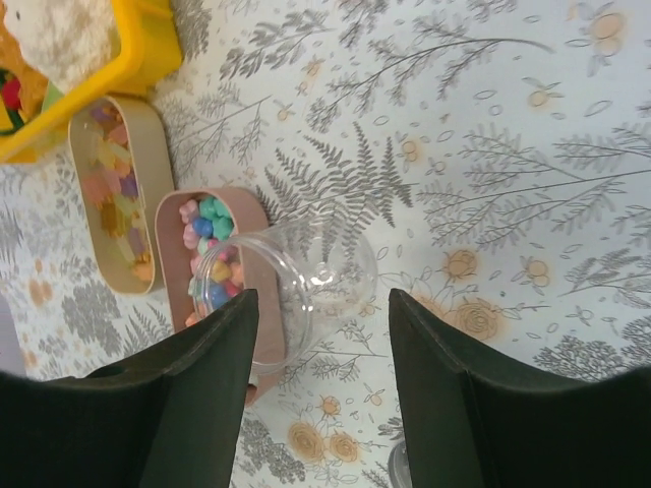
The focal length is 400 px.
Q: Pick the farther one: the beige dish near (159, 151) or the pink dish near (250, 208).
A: the beige dish
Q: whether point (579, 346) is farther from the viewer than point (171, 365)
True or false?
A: true
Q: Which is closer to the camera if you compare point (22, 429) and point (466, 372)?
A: point (22, 429)
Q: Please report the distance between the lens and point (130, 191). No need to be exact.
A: 402mm
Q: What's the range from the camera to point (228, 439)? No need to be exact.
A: 106mm
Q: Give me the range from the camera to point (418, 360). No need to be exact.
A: 100mm
